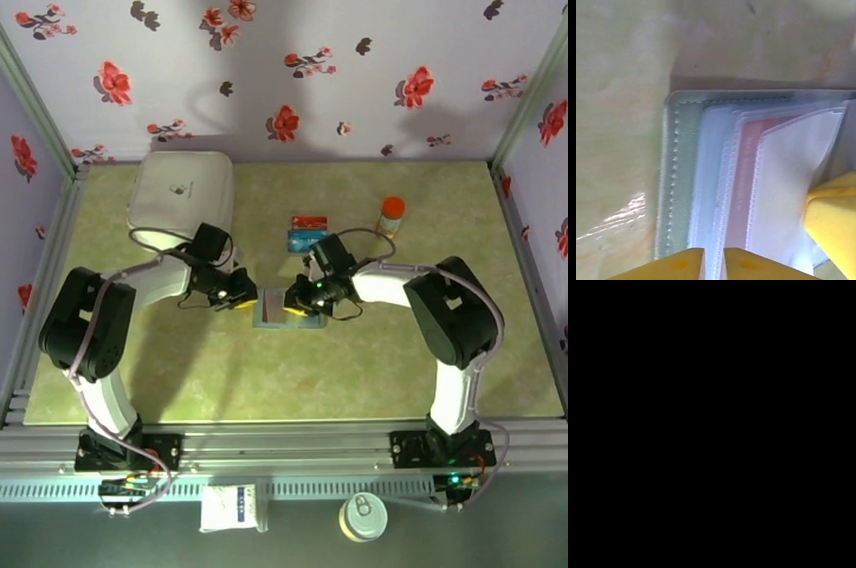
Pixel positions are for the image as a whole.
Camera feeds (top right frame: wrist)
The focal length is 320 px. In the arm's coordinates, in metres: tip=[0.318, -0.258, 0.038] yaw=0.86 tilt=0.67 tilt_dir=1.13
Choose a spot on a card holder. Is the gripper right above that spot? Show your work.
Card holder: at (775, 153)
Spot straight below the gripper: (675, 211)
Error right in the picture ≈ 0.039 m
Error up in the picture ≈ 0.015 m
Picture right, in the arm's axes = (cos(yaw), sin(yaw)) = (cos(0.86), sin(0.86)) = (0.652, 0.758)
Picture up, in the arm's axes = (-sin(yaw), cos(yaw)) = (-0.758, 0.652)
Move = error right · picture right + error up · picture up = 0.039 · (0.652, 0.758) + 0.015 · (-0.758, 0.652) = (0.014, 0.039) m
Goal = tip + move = (0.318, -0.258) + (0.014, 0.039) = (0.332, -0.219) m
Distance to move = √(0.014² + 0.039²) = 0.041 m
Lined up (within 0.02 m)? 0.041 ≥ 0.02, so no
